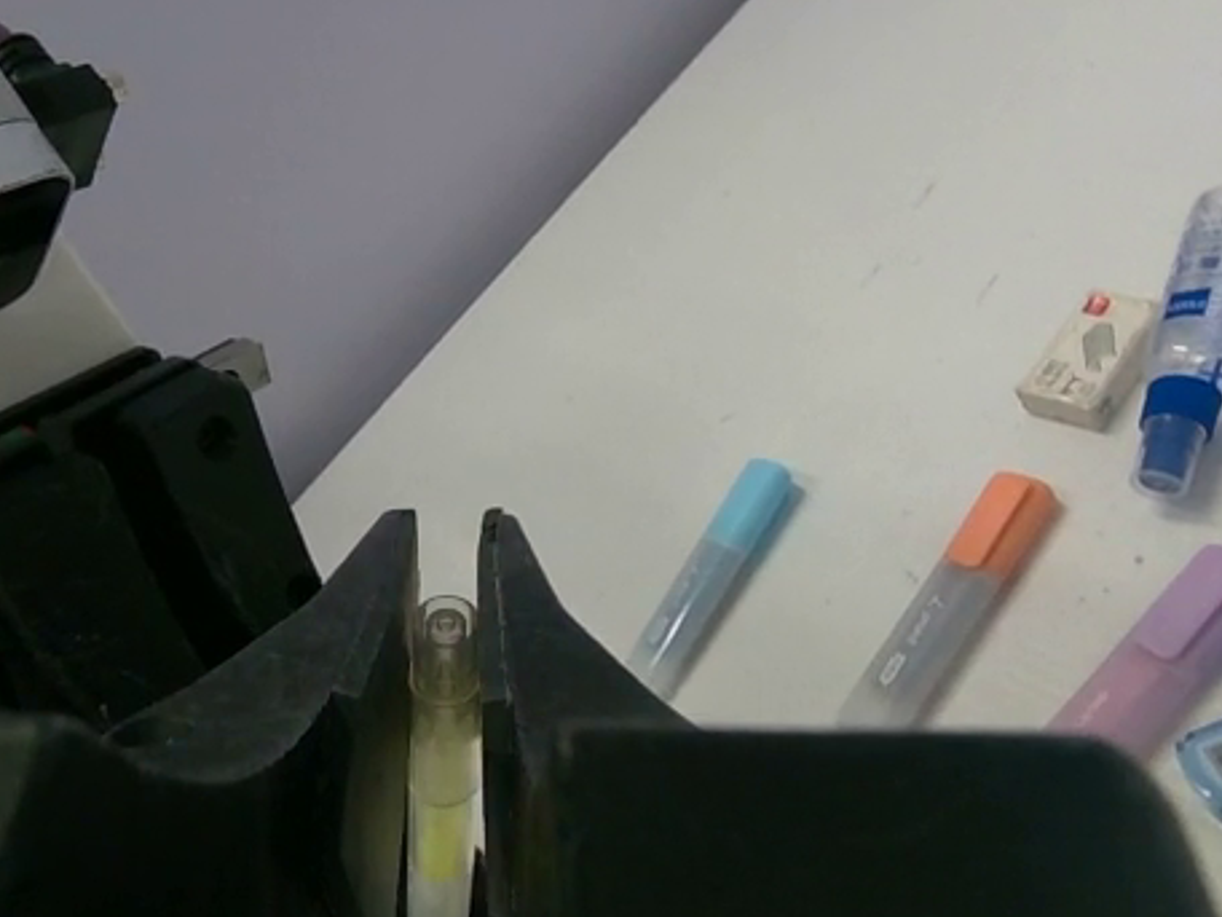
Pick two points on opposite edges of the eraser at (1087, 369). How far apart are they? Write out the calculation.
Actual span: about 5.5 cm
Endpoints: (1051, 420), (1139, 299)
Span in pixels = sqrt((1139 - 1051)^2 + (420 - 299)^2) = 150 px
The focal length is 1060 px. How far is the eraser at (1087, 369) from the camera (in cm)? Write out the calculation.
Depth = focal length * actual span / span in pixels = 1060 * 5.5 / 150 = 38.9 cm
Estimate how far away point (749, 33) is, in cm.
74.0
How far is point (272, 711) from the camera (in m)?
0.081
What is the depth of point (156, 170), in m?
0.702
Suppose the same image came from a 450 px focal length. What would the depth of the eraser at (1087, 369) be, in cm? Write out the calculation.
Depth = focal length * actual span / span in pixels = 450 * 5.5 / 150 = 16.5 cm
